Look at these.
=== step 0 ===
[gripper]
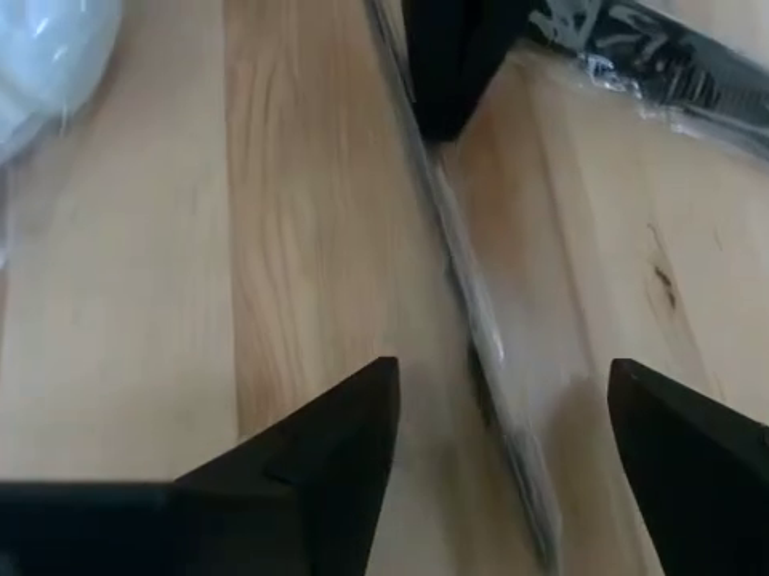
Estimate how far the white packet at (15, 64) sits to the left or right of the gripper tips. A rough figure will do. 10cm to the left.
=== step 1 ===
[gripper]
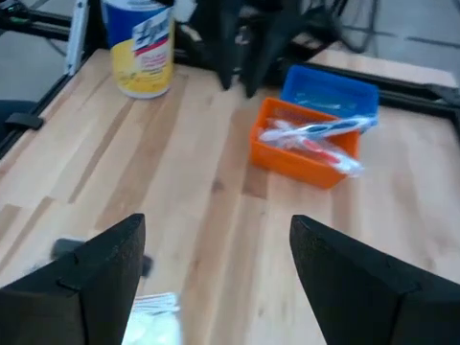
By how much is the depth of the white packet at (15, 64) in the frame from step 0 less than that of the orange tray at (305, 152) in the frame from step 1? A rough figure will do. 35cm.
